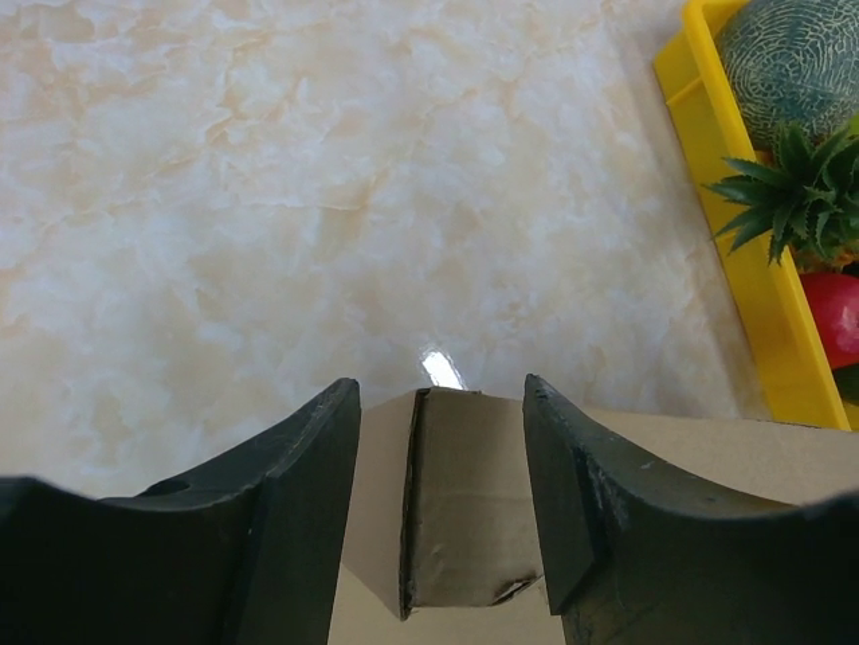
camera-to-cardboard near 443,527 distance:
15.3 centimetres
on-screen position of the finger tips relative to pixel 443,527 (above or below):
above
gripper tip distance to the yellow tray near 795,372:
36.5 centimetres
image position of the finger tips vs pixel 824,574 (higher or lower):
higher
